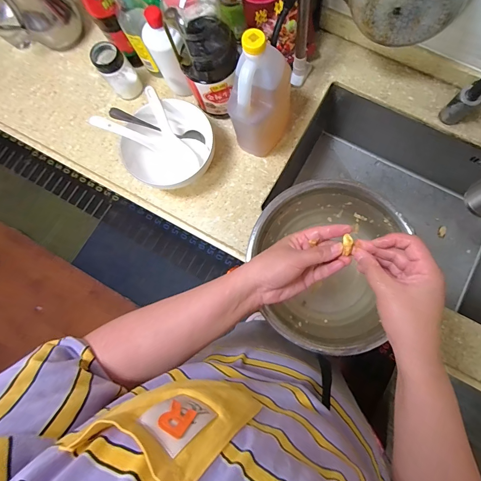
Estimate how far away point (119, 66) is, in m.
0.624
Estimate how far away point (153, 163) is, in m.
0.590
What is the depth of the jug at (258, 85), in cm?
55.6
